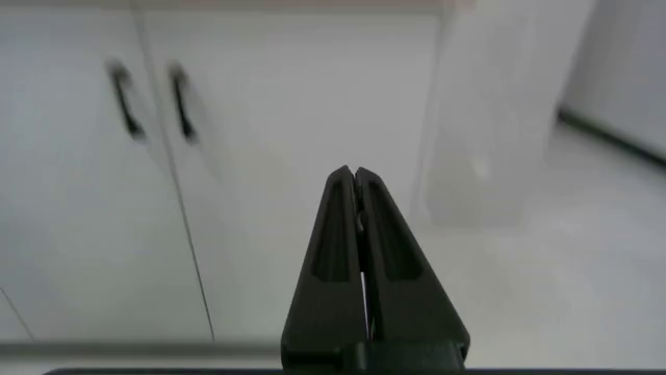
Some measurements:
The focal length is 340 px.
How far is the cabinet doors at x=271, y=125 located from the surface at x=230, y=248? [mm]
238 millimetres
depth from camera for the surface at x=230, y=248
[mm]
592 millimetres
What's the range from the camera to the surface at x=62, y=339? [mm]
692 millimetres
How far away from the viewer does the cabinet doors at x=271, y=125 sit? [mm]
490 millimetres
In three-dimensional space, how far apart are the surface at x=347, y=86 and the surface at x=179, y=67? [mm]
227 millimetres
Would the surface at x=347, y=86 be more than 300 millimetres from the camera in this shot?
yep
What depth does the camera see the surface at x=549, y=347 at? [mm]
852 millimetres
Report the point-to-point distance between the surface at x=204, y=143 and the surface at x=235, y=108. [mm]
74 millimetres
